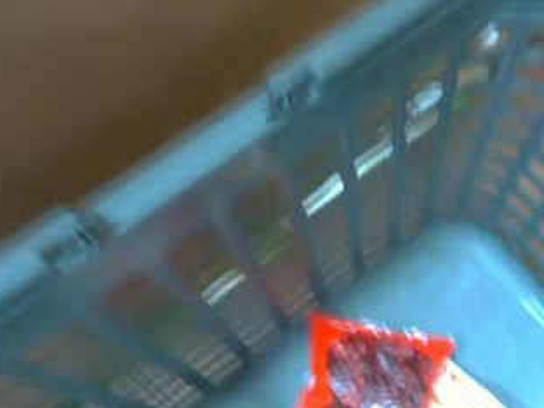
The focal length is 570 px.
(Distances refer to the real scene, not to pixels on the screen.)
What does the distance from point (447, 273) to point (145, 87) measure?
0.892ft

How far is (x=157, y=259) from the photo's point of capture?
25.6cm

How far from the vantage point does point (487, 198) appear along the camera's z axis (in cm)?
40.8

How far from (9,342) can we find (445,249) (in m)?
0.328

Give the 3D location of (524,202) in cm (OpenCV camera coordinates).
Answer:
(17.7, -0.2, 37.8)

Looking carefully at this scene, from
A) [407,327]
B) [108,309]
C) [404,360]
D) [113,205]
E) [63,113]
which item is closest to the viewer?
[113,205]

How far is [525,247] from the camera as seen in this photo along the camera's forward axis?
40.7 centimetres

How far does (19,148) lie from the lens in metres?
0.300

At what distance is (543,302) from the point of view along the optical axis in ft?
1.366

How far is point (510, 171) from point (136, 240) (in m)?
0.253

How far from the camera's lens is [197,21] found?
1.005 feet

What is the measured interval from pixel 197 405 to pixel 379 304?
160 mm

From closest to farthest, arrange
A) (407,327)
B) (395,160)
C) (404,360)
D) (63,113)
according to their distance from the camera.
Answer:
(63,113), (395,160), (404,360), (407,327)

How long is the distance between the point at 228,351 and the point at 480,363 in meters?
0.192

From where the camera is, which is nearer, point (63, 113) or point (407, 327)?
point (63, 113)

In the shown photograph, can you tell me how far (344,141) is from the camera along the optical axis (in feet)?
0.912

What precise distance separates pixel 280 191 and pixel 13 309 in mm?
123

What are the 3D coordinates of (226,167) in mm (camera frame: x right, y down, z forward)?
(-18, -15, 238)

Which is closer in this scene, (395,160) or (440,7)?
(440,7)

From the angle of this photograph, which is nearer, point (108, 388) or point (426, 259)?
point (108, 388)

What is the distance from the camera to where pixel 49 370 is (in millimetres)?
269

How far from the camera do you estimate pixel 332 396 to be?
15.31 inches

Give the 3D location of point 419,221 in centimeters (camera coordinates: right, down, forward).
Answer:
(11.6, 1.4, 43.2)
